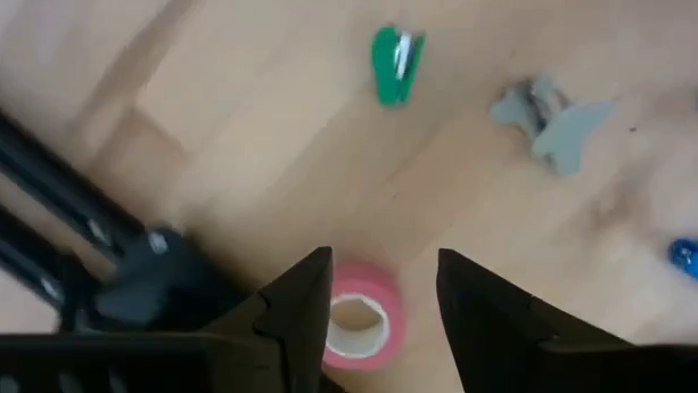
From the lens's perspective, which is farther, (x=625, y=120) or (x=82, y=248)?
(x=82, y=248)

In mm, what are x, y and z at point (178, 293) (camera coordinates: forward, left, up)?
(213, 99, -56)

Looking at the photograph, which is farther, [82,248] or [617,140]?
[82,248]

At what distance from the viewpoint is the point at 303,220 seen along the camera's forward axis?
8.90 inches

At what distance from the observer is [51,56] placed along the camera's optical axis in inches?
8.18

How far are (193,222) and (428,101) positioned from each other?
0.160m

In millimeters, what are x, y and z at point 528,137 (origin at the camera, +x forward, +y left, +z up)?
(207, -101, 33)

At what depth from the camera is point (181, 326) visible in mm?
198

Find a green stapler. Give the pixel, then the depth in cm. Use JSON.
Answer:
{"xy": [395, 65], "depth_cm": 18.9}

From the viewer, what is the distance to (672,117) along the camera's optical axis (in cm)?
20.1

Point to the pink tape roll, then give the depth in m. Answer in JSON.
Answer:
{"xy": [360, 317], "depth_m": 0.241}

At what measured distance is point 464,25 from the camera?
7.65 inches

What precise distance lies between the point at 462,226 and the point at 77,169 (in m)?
0.238

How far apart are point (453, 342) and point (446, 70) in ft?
0.505

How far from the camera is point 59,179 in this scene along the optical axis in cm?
21.5

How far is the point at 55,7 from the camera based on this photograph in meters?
0.201

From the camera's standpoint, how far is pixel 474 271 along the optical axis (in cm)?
8.9

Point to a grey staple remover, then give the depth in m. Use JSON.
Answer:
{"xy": [550, 120], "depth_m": 0.205}

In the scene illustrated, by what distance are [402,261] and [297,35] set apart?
144 mm
